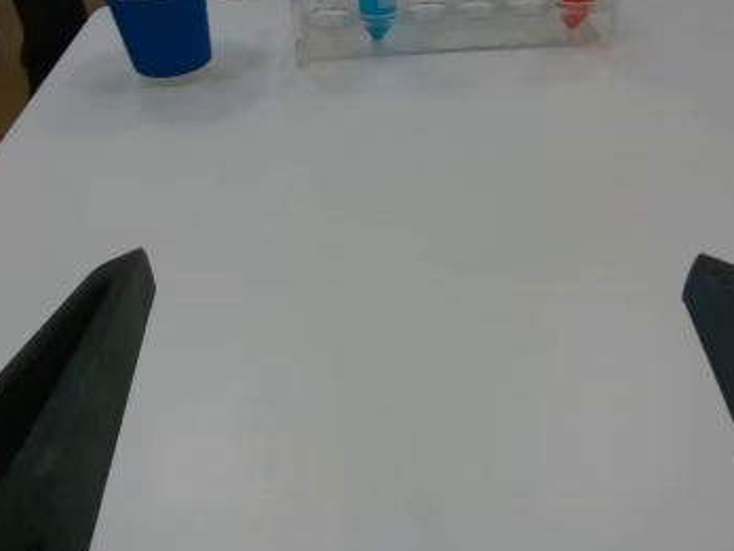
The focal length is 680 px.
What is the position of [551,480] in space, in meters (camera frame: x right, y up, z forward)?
(0.068, -0.075, 0.247)

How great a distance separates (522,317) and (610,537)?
10.8 centimetres

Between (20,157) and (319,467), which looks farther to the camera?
(20,157)

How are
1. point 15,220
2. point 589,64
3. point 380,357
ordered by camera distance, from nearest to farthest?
point 380,357 → point 15,220 → point 589,64

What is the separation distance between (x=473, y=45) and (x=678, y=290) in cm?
28.0

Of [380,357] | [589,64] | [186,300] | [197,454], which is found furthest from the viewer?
[589,64]

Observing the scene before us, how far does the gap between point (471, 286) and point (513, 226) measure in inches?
2.07

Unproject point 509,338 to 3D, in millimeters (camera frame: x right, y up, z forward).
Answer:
(63, -28, 301)

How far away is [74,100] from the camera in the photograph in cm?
49.8

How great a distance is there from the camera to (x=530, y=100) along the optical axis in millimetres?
463

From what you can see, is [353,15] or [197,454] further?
[353,15]

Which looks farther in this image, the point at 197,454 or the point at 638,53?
the point at 638,53

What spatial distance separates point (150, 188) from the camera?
1.334 ft

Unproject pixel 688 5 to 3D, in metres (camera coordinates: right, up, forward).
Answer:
(0.266, 0.223, 0.568)

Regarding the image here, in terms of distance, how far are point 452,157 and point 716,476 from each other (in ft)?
0.774

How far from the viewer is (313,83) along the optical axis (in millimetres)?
498

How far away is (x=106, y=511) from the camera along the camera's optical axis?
9.72 inches

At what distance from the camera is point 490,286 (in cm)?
32.8

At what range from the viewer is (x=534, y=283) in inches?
12.91

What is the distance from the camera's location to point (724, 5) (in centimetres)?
56.4

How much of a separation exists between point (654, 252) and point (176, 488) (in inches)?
9.83

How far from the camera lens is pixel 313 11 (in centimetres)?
50.9

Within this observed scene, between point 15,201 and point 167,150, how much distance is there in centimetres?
9.5
